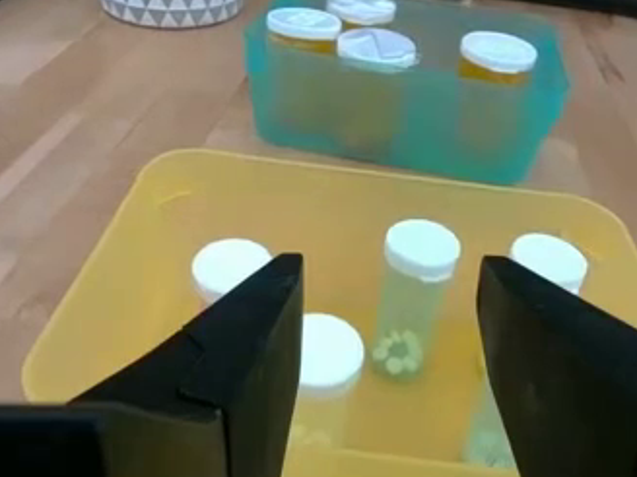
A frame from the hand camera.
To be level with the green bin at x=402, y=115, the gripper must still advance two hundred sixty-one millimetres.
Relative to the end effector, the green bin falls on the right.
